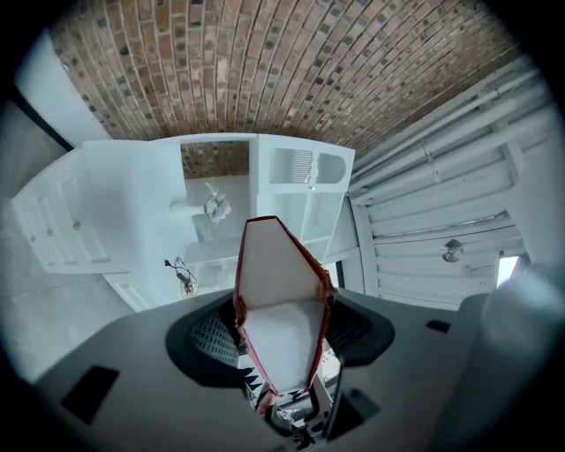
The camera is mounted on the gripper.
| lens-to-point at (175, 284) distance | 22.7 inches |
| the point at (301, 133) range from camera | 36.7 inches |
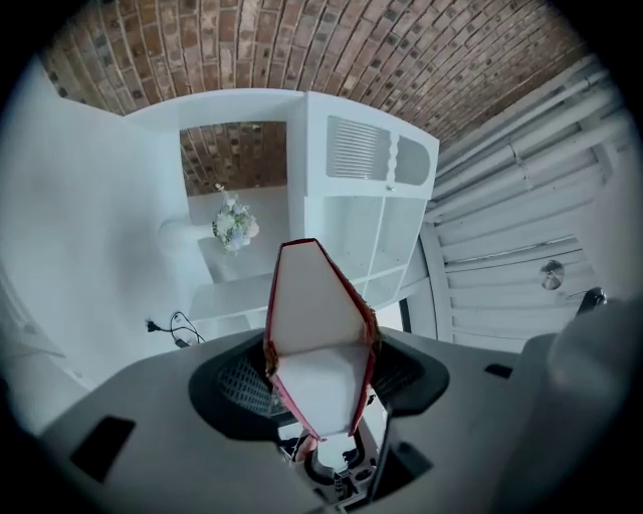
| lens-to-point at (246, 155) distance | 29.4 inches |
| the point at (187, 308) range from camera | 19.2 inches |
